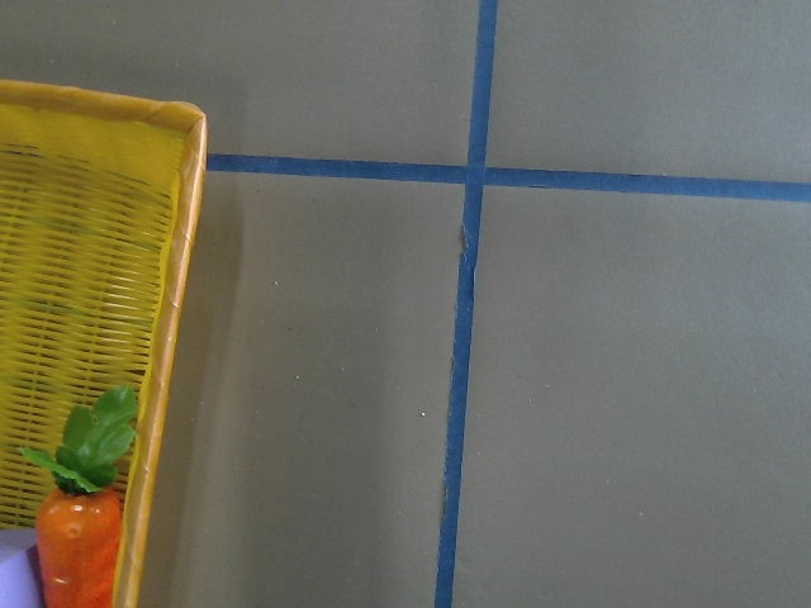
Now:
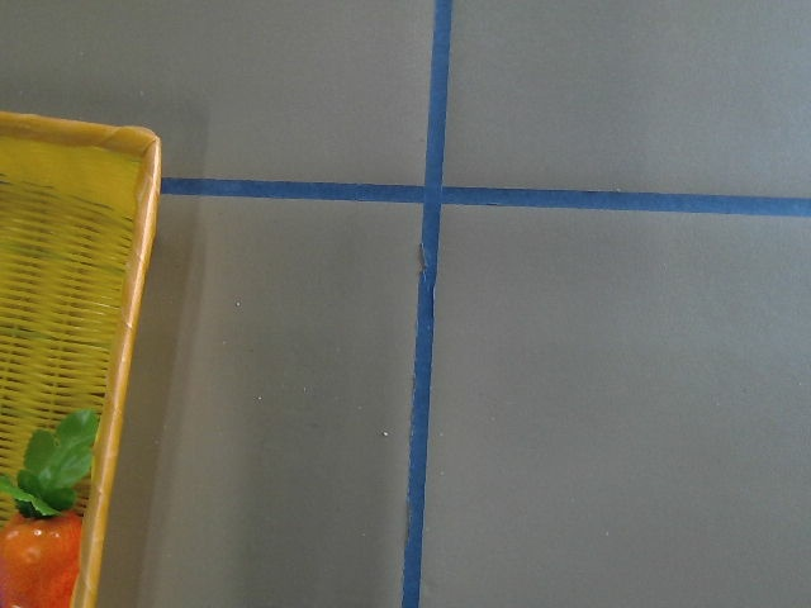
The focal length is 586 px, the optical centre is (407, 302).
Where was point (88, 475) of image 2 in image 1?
[128, 452]
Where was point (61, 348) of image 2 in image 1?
[97, 325]
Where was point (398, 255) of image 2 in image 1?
[439, 236]
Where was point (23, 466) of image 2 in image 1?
[61, 442]
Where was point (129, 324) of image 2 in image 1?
[175, 304]
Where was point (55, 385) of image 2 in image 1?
[90, 362]
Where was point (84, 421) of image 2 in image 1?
[122, 398]
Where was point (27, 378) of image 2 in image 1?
[61, 354]
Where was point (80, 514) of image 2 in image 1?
[120, 491]
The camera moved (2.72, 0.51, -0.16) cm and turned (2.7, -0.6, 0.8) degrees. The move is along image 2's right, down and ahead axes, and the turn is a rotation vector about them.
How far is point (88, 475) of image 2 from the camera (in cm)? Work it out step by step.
In image 1: (128, 452)
Lens distortion: small
Without the rotation = (128, 452) rotated by (-2.7, 0.6, -0.8) degrees = (134, 485)
Disparity in x = 134 − 88 = 46 px
Pixels from centre = 134 − 407 = -273 px
Depth = (focal length × move right − pixels from centre × move ahead) / disparity = (586 × 2.72 − (-273) × (-0.16)) / 46 = (1593.92 − 43.68) / 46 = 1550.24 / 46 = 33.7 cm
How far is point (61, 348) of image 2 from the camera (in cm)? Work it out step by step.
In image 1: (97, 325)
Lens distortion: small
Without the rotation = (97, 325) rotated by (-2.7, 0.6, -0.8) degrees = (104, 357)
Disparity in x = 104 − 61 = 43 px
Pixels from centre = 104 − 407 = -303 px
Depth = (focal length × move right − pixels from centre × move ahead) / disparity = (586 × 2.72 − (-303) × (-0.16)) / 43 = (1593.92 − 48.48) / 43 = 1545.44 / 43 = 35.9 cm
